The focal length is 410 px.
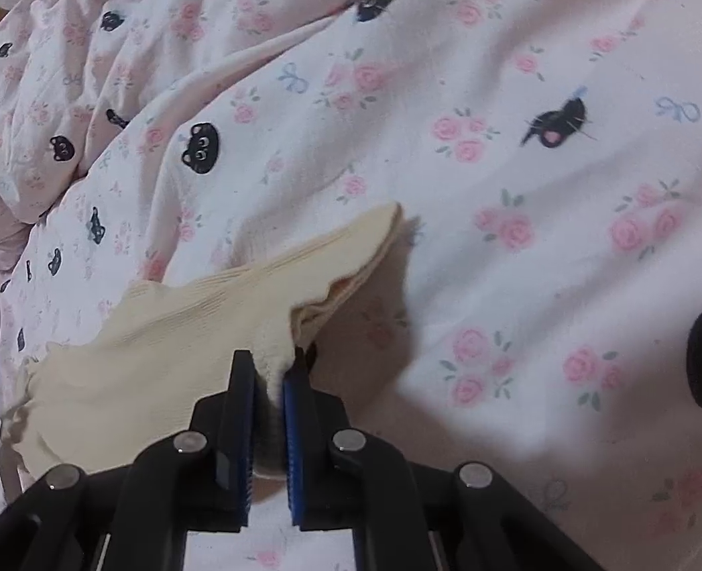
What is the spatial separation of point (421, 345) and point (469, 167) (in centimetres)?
7.1

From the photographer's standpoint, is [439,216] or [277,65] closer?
[439,216]

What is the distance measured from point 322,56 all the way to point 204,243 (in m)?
0.12

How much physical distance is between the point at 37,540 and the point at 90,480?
0.02m

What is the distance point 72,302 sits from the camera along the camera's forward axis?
320 millimetres

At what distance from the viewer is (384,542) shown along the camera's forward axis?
2.24 inches

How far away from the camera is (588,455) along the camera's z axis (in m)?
0.10

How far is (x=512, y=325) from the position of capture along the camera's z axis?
13.1 centimetres

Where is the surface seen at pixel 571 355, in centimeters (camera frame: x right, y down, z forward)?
(7.2, 2.3, 11.8)

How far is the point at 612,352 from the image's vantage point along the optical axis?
4.36 inches

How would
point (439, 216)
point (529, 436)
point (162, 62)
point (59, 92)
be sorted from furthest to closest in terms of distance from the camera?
point (59, 92) > point (162, 62) > point (439, 216) > point (529, 436)

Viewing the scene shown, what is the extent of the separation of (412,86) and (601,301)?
0.12 m

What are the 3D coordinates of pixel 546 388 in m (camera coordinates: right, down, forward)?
(0.064, 0.033, 0.120)

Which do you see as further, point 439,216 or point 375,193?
point 375,193

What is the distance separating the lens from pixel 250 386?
0.10 metres

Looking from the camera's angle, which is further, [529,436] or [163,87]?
[163,87]

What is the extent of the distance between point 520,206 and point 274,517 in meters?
0.15

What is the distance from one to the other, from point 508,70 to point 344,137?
0.08m

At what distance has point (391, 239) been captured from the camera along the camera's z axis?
0.510ft

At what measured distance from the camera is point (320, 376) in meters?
0.17

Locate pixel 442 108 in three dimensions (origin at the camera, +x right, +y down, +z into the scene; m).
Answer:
(0.043, -0.075, 0.166)

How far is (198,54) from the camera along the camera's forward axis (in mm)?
223

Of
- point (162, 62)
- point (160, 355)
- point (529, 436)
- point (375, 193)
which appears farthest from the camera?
point (162, 62)
